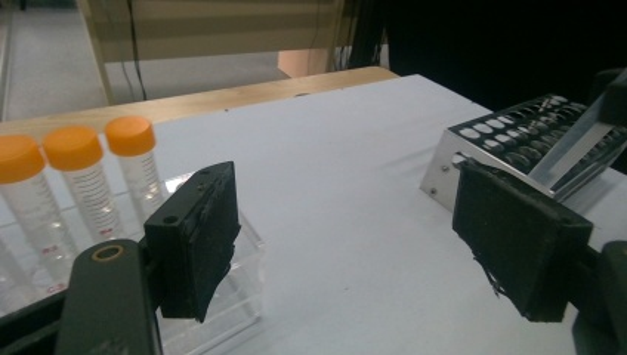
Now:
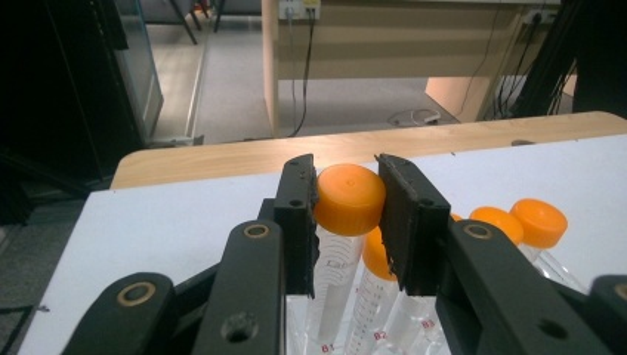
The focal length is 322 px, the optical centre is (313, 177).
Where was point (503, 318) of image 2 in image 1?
on the gripper
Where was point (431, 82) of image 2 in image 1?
[281, 57]
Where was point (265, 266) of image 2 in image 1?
on the gripper
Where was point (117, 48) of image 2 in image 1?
out of view
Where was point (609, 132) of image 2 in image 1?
[375, 82]
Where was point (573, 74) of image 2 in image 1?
[384, 44]
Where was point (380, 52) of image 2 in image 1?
[216, 28]
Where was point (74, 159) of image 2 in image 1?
out of view
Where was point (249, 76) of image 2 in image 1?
[77, 62]
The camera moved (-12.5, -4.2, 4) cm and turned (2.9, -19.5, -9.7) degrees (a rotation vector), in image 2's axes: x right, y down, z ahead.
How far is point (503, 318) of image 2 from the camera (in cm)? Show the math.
Match in image 1: it moves with the camera, so can't triangulate
Depth ≈ 4.9 cm
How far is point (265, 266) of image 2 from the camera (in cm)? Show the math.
Match in image 1: it moves with the camera, so can't triangulate
Depth ≈ 6.1 cm
